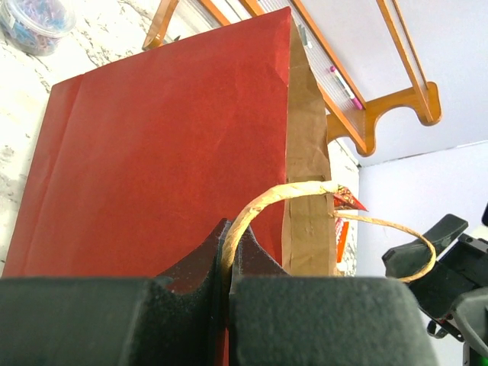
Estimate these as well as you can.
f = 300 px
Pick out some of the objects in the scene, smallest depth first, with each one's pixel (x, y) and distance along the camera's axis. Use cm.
1. clear plastic container: [35, 27]; 29.5 cm
2. wooden rack: [344, 120]; 59.0 cm
3. pink marker: [357, 104]; 66.9 cm

